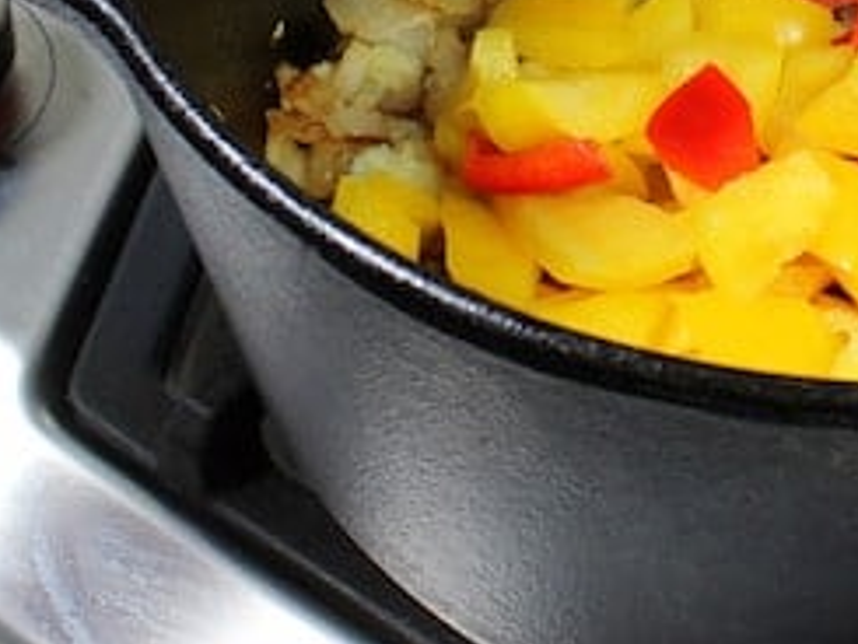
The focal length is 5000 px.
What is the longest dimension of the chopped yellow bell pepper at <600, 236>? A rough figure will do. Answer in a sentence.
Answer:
It measures roughly 32 mm.
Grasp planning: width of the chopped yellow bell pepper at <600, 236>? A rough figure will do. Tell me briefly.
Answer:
Just about 16 mm.
